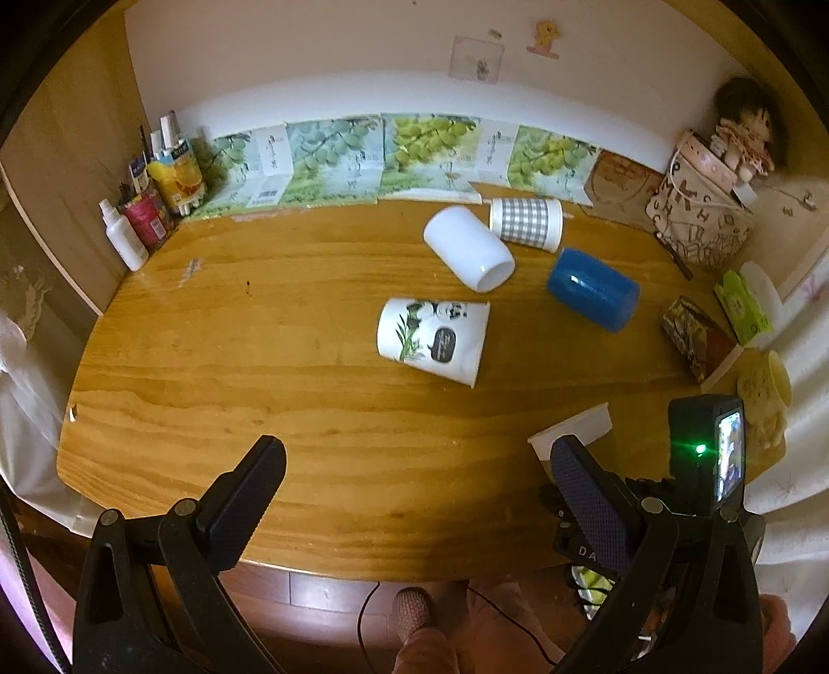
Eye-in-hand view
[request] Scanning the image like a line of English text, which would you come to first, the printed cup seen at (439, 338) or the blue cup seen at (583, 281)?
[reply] The printed cup
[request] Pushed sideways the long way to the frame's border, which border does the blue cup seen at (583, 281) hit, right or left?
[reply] Left
